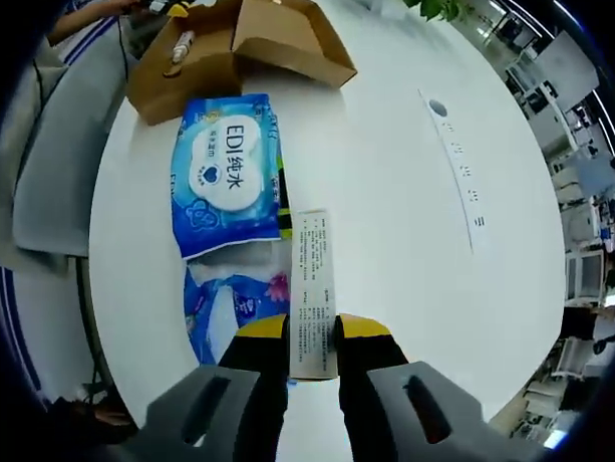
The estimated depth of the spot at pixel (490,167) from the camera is 27.0 cm.
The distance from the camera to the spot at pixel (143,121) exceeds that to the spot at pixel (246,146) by 3.6 cm.
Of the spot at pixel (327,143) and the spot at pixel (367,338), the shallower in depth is the spot at pixel (367,338).
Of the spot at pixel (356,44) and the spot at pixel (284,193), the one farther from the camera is the spot at pixel (356,44).
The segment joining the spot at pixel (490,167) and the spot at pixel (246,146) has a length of 40.9 cm.
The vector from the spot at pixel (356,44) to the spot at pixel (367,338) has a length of 47.9 cm.
